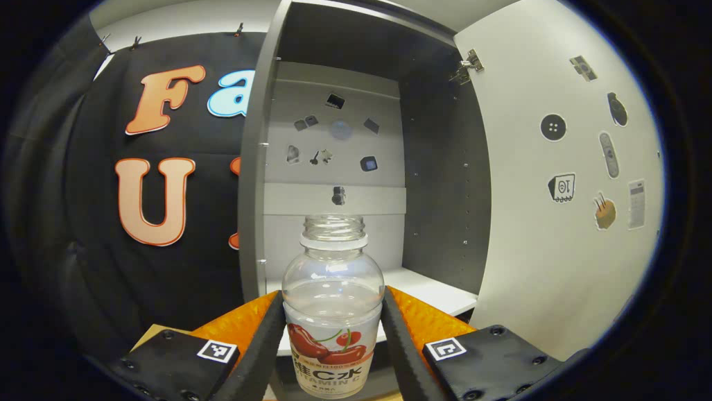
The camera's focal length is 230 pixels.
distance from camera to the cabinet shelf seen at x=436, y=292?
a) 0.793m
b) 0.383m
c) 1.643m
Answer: b
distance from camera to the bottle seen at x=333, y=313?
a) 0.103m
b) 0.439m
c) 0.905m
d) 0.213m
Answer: a
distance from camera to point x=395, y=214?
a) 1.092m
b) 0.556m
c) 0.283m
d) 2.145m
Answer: b
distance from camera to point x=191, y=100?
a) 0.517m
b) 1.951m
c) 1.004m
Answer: a
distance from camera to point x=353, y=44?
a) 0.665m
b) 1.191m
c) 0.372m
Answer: c
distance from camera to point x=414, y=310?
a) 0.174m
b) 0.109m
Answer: b
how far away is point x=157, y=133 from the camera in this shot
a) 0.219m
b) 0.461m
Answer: b
